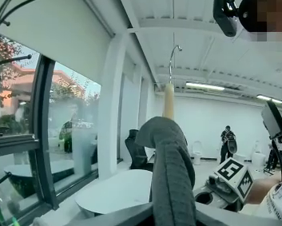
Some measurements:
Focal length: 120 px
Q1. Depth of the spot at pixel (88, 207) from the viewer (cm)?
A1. 70.3 centimeters.

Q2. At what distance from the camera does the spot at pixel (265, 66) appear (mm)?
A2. 1832 millimeters.

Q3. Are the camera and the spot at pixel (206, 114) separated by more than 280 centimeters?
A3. Yes.

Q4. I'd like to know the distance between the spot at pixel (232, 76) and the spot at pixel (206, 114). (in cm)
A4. 162.1 centimeters.

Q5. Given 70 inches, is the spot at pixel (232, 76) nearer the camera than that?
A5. No.

